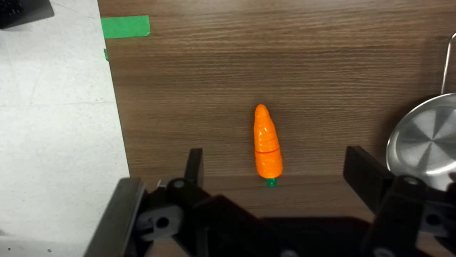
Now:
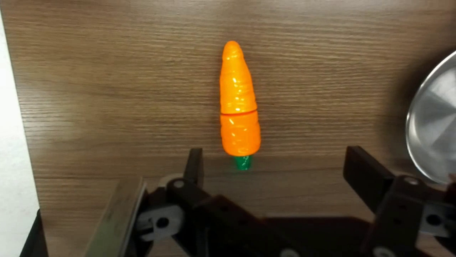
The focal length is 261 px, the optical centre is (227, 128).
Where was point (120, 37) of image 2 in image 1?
[187, 103]
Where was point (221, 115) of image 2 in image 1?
[255, 151]
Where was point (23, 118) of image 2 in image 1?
[127, 156]
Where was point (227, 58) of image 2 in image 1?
[258, 116]
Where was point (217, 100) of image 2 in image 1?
[251, 140]
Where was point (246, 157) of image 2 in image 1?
[273, 178]
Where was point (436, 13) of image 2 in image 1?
[407, 75]
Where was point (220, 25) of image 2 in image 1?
[252, 92]
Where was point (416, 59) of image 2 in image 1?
[394, 106]
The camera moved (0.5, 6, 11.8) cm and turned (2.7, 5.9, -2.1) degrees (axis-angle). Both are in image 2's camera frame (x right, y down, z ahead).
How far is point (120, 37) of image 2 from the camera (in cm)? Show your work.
Match in image 1: (187, 103)
Lens distortion: small
Without the rotation = (187, 103) rotated by (-2.7, -5.9, 2.1) degrees = (160, 113)
Shift in y = 113 - 37 = 76 px
Pixels from centre = 113 - 128 = -15 px
Depth = (focal length × move down - pixels from centre × move ahead) / shift = (261 × 6 - (-15) × 11.8) / 76 = (1566 - (-177)) / 76 = 1743 / 76 = 22.9 cm
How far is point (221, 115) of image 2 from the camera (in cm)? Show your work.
Match in image 1: (255, 151)
Lens distortion: small
Without the rotation = (255, 151) rotated by (-2.7, -5.9, 2.1) degrees = (227, 164)
Shift in y = 164 - 115 = 49 px
Pixels from centre = 164 - 128 = 36 px
Depth = (focal length × move down - pixels from centre × move ahead) / shift = (261 × 6 - 36 × 11.8) / 49 = (1566 - 424.8) / 49 = 1141.2 / 49 = 23.3 cm
